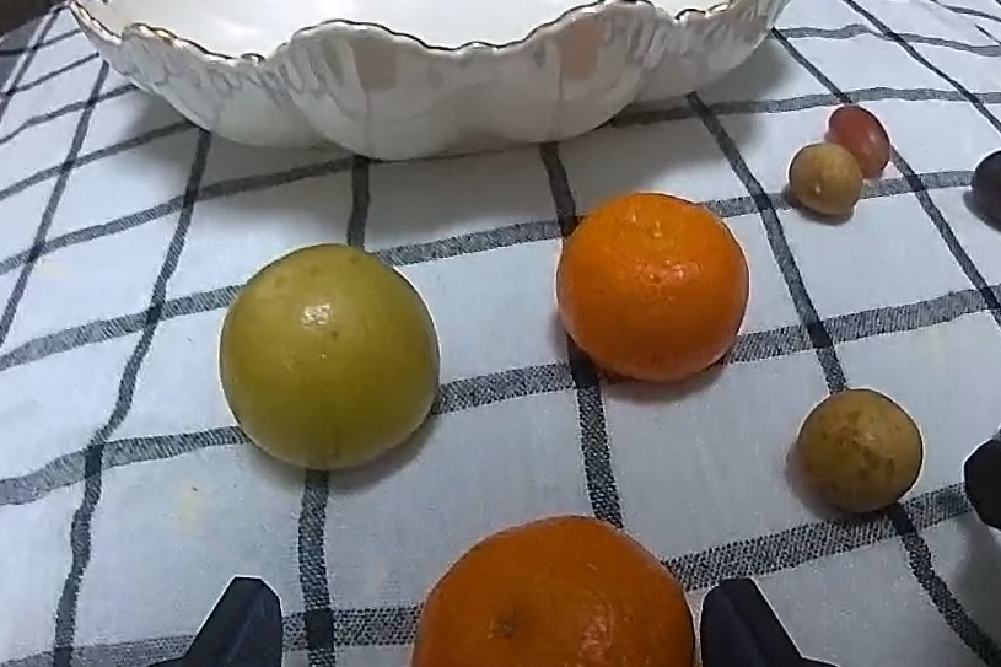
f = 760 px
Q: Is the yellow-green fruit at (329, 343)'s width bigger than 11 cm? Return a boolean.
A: false
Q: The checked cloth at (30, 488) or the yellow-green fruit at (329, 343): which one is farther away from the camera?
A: checked cloth
